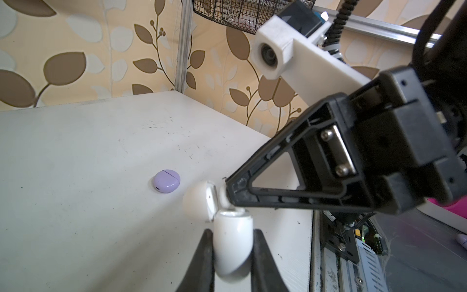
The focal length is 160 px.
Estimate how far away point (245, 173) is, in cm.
10.4
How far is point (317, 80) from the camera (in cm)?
12.3
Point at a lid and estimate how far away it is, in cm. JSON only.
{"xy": [197, 202], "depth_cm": 8.5}
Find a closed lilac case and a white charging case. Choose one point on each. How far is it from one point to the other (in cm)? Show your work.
Closed lilac case: pixel (166, 181), depth: about 31.3 cm
White charging case: pixel (232, 253), depth: about 7.4 cm
Gap in the image plane: about 12.9 cm
Depth gap = 31.3 - 7.4 = 23.9 cm
Total distance = sqrt(gap in the image plane^2 + depth gap^2) = sqrt(12.9^2 + 23.9^2) = 27.2 cm
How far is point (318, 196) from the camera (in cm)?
9.5
